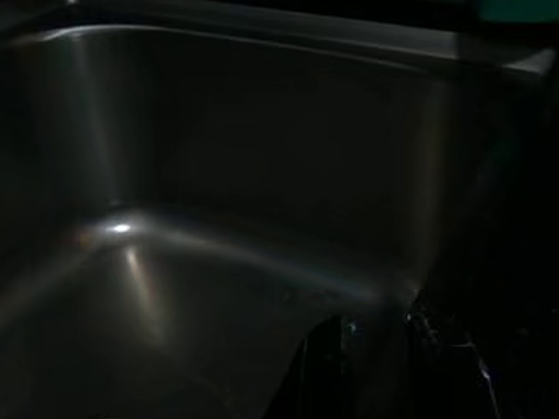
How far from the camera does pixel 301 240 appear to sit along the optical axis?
0.45 m

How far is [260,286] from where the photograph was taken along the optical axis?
44.5cm

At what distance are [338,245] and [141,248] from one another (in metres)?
0.15

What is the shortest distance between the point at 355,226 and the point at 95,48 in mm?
211

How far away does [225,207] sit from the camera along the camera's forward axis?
18.79 inches

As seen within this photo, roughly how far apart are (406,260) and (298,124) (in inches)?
4.62

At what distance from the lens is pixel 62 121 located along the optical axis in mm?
457

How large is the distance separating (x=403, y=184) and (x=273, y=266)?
0.366 feet

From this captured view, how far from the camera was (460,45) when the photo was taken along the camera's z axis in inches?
14.06

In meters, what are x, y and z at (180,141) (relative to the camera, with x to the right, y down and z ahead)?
(-0.072, -0.049, 0.477)

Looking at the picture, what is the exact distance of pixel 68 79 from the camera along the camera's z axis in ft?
1.47

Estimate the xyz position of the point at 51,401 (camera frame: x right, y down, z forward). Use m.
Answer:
(-0.140, 0.119, 0.393)

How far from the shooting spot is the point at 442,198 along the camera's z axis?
0.40 metres

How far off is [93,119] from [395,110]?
0.710ft

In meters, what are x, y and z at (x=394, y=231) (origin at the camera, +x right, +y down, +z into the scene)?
(0.079, 0.015, 0.428)

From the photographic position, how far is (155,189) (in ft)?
1.63

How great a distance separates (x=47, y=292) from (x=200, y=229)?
0.12m

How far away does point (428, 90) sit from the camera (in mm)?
368
